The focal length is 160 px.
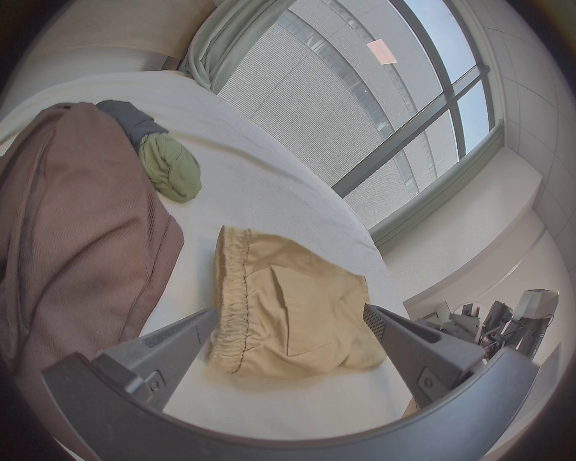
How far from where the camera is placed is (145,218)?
0.127 metres

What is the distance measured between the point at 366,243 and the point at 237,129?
0.972 m

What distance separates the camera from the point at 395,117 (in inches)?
39.60

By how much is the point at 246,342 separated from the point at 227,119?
742mm

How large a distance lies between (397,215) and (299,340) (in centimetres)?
189.6

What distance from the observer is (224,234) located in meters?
0.160

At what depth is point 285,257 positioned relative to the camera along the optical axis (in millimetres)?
244

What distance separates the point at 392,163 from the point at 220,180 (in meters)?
1.560

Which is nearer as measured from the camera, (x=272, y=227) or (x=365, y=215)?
(x=272, y=227)

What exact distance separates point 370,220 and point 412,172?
27.88 inches

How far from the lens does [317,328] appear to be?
20.7 cm

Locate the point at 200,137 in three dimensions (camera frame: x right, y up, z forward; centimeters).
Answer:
(-22.3, 23.9, 32.9)

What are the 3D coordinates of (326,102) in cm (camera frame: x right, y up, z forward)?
(28.7, 94.9, 92.8)

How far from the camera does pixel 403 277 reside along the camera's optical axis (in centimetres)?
157.6

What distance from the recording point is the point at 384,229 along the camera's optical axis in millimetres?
1651

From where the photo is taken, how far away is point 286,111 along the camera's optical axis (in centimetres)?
95.8

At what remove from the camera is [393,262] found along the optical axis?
1.719 metres

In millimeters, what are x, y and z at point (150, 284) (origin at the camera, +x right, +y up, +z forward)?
(-134, -53, 117)

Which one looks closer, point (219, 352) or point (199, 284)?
point (219, 352)

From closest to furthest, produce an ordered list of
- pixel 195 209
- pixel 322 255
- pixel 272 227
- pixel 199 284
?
pixel 199 284, pixel 195 209, pixel 272 227, pixel 322 255

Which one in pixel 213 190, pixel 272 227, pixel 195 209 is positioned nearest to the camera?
pixel 195 209

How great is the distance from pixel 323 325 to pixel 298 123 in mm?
1255

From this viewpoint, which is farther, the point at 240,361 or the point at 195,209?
the point at 195,209
